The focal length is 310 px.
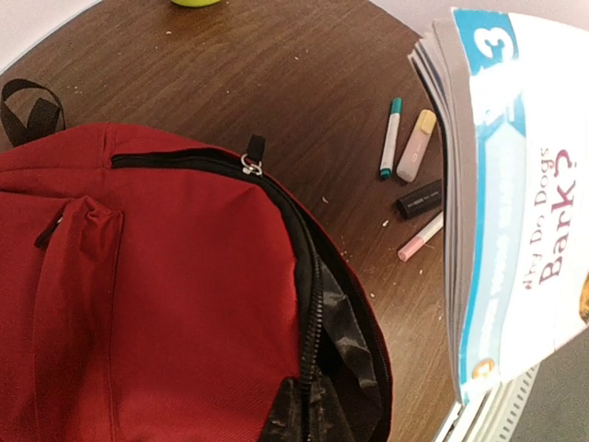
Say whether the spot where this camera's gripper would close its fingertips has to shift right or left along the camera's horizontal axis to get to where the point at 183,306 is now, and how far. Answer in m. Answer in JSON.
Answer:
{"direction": "left", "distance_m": 0.076}

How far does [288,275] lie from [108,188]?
172mm

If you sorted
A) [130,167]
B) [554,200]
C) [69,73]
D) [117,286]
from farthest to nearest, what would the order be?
[69,73]
[130,167]
[117,286]
[554,200]

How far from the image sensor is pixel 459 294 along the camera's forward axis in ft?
0.318

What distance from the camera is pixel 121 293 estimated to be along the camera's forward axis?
0.630 feet

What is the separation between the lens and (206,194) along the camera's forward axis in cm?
20.0

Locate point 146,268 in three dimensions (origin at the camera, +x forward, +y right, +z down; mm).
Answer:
(193, -107, 26)

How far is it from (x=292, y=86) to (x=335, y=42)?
11.9cm

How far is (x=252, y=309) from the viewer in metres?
0.164

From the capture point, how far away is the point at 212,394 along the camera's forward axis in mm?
165

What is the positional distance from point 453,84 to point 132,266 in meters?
0.214

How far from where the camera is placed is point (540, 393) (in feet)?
1.004

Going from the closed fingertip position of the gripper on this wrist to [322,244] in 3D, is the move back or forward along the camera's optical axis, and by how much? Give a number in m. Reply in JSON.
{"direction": "forward", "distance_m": 0.070}

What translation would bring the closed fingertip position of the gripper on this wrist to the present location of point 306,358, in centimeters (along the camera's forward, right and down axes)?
(0.0, 0.0, -1.2)

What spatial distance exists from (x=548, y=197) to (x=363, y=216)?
0.226 metres

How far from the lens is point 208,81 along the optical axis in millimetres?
312

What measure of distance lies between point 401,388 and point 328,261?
0.643 feet

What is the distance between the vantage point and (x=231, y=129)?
301 mm

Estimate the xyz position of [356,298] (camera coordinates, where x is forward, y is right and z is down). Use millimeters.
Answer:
(158, 28, 36)

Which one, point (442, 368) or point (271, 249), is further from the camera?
point (442, 368)

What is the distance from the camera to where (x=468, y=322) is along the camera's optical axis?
97 mm

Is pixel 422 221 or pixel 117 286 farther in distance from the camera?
pixel 422 221

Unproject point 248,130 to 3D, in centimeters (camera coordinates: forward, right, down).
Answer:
(30.6, -5.5, -10.3)

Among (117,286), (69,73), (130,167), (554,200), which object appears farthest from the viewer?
(69,73)

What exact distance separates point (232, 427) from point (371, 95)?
38.1 cm

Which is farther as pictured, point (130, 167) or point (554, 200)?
point (130, 167)

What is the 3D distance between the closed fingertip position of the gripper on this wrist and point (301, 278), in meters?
0.058
